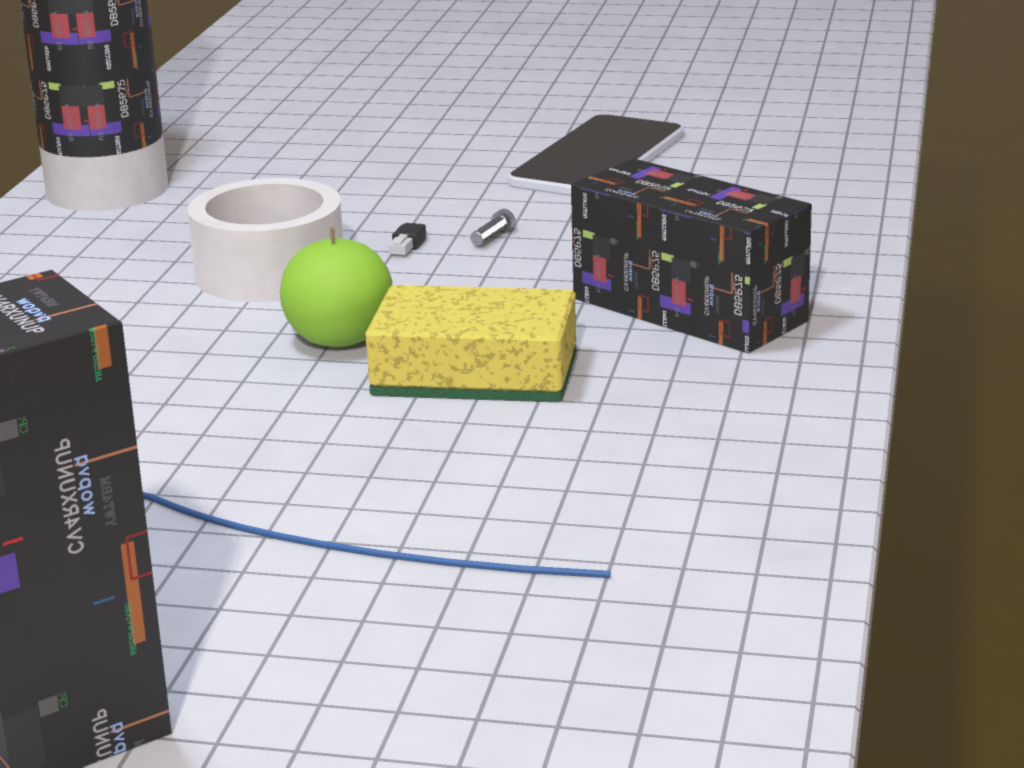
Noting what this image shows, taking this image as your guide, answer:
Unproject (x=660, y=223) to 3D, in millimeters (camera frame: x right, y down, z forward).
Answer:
(88, -95, 1254)

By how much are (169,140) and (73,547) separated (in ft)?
2.747

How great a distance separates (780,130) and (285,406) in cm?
57.0

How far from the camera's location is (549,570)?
1.016 meters

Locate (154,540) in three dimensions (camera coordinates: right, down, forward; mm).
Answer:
(-179, 79, 1061)

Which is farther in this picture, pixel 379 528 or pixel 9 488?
pixel 379 528

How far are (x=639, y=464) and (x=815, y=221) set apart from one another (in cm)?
37.7

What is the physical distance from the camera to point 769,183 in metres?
1.506

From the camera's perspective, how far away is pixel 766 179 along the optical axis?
1.514m

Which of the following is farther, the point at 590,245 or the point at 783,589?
the point at 590,245

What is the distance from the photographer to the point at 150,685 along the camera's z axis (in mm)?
890

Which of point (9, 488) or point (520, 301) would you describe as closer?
point (9, 488)

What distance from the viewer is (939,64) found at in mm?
4301

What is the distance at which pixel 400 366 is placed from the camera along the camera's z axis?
119.5cm

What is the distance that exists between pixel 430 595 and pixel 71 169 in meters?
0.611

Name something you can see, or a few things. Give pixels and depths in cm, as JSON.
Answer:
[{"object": "phone", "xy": [594, 151], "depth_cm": 155.7}]

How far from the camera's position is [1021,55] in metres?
4.339

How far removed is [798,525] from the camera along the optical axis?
3.457ft
